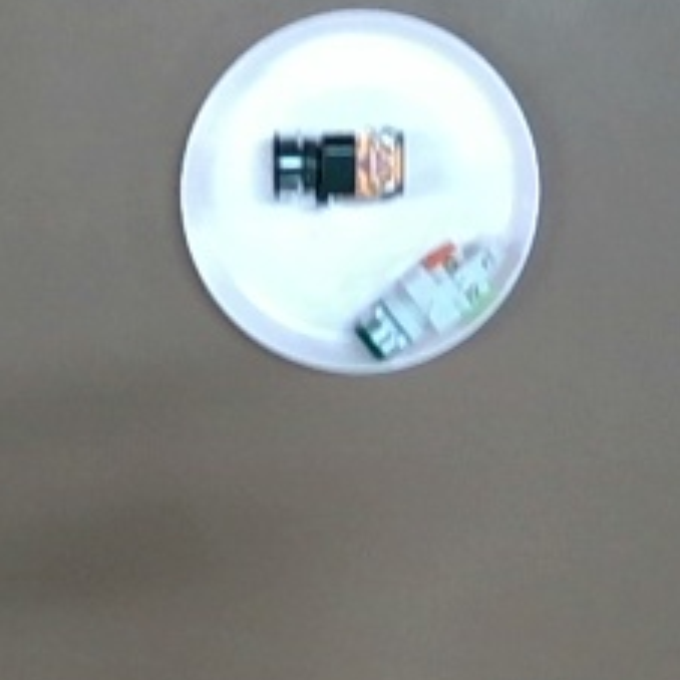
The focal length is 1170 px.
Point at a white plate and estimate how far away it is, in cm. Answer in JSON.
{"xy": [290, 269], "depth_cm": 62.0}
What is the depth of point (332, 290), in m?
0.62
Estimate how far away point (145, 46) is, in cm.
61.3
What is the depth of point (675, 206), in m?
0.61
